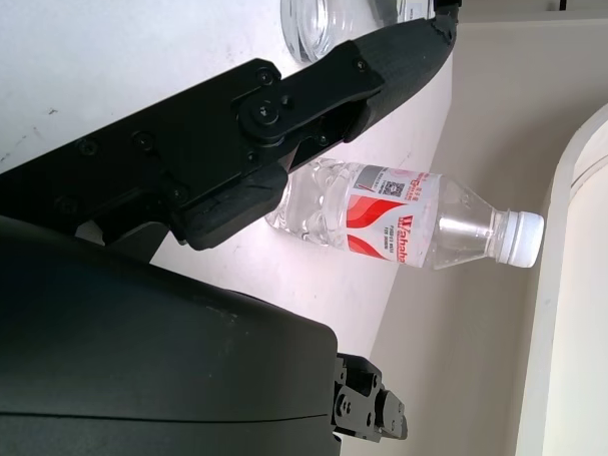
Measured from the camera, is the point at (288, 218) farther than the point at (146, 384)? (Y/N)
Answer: Y
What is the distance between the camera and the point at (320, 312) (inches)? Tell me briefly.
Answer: Somewhere near 16.4 inches.
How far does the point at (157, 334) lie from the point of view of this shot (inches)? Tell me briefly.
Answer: About 2.4 inches from the camera.
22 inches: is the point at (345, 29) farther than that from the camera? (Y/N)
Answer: N
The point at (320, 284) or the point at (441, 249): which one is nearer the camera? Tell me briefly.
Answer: the point at (441, 249)
